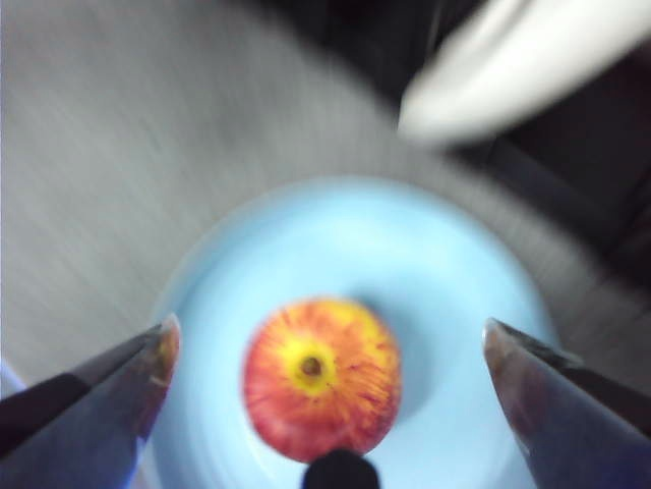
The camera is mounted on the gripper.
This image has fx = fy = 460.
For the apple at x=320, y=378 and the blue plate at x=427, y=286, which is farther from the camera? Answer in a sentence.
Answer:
The blue plate is deeper.
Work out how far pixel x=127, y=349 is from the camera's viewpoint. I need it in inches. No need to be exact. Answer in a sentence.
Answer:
Its depth is about 4 in.
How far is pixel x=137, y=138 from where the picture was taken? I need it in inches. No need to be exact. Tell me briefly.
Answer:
Looks like 12 in.
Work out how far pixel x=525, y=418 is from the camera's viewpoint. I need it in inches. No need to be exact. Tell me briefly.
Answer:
Maybe 4 in.
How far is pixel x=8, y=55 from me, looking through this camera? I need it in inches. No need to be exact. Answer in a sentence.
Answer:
Pixel x=8, y=55 sits about 13 in away.
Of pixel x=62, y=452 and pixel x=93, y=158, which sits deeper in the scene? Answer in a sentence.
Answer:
My answer is pixel x=93, y=158.
